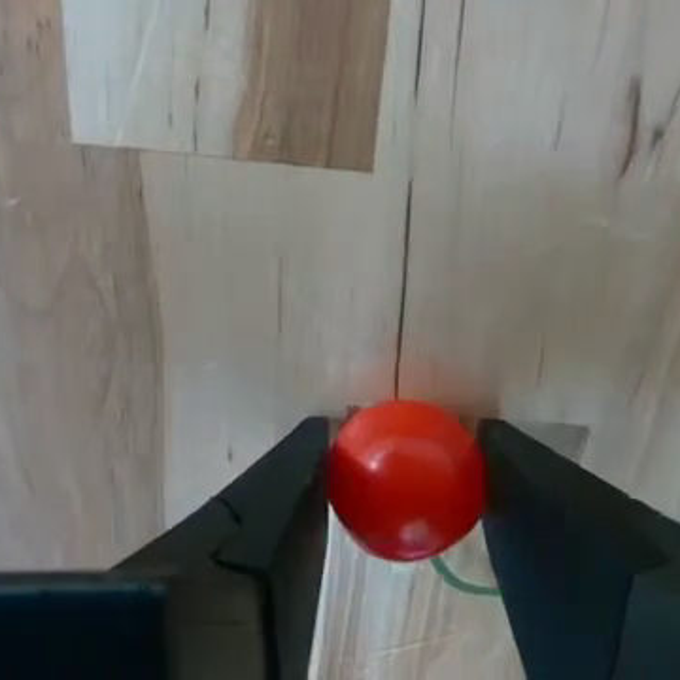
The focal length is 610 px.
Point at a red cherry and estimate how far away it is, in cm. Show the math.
Position in the image: (405, 469)
Edges: (406, 401), (406, 560)
Span in the image = 560 - 401 = 159 px
Real span ~ 2.4 cm
Depth = focal length * real span / span in the image = 610 * 2.4 / 159 = 9.2 cm
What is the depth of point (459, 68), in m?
0.082
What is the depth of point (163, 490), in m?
0.114
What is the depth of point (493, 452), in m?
0.095
